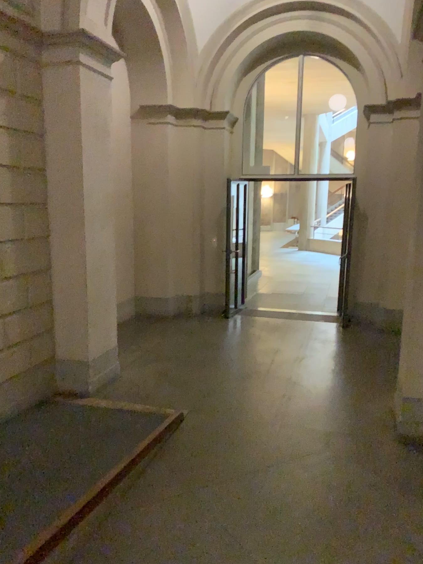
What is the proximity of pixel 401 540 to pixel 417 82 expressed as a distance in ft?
10.7

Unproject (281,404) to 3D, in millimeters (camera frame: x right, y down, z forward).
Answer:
(622, 1083, 4417)

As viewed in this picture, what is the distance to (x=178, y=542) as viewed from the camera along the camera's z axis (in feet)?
8.64

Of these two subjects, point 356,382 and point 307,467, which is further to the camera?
point 356,382

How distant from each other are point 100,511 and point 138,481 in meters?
0.36

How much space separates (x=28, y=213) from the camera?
13.4 feet

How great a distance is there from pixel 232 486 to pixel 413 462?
4.26 ft

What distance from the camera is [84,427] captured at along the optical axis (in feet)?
12.4

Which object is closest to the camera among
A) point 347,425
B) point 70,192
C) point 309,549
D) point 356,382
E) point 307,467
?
point 309,549

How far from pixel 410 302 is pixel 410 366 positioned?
0.48 m

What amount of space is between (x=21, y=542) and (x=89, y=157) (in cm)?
301

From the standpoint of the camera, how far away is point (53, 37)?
410 centimetres

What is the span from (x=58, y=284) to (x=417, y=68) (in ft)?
11.3

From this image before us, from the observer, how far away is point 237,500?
3.00 meters

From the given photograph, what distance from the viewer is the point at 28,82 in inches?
157

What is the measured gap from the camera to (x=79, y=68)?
13.6 feet

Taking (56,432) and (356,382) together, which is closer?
(56,432)

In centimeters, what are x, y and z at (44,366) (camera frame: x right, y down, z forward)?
(-148, 75, 443)

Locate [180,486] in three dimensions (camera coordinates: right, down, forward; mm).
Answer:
(-194, 1283, 3130)

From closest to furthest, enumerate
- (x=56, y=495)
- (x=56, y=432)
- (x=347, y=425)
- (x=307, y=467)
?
(x=56, y=495) → (x=307, y=467) → (x=56, y=432) → (x=347, y=425)

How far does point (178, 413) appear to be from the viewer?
4.07 metres

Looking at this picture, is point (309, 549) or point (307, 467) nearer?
point (309, 549)

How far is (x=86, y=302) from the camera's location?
14.5 ft
